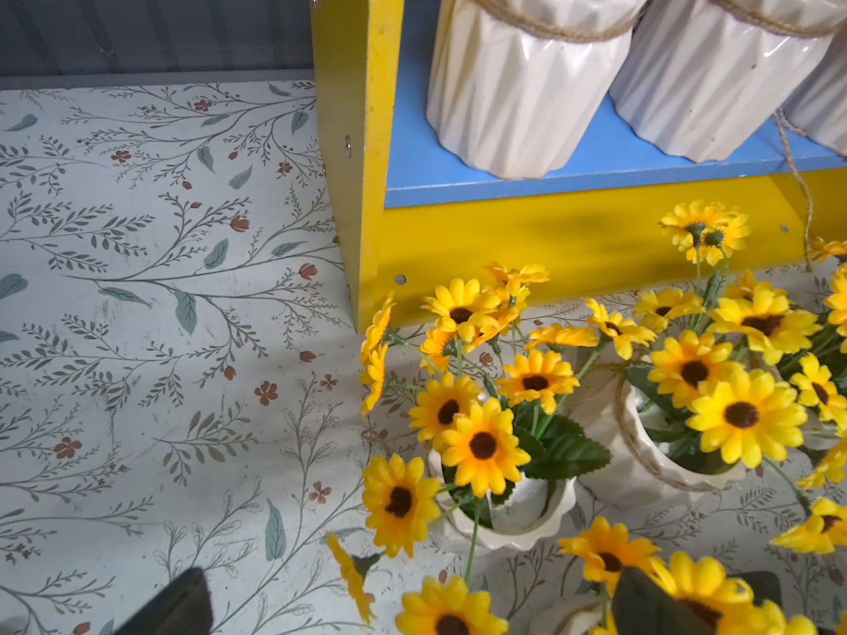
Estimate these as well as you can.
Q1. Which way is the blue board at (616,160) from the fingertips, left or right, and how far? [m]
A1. It's 0.122 meters right.

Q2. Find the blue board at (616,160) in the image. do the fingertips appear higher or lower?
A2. In the image, the fingertips appear lower than the blue board at (616,160).

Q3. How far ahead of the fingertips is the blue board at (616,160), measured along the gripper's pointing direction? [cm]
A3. Roughly 20.3 centimeters.

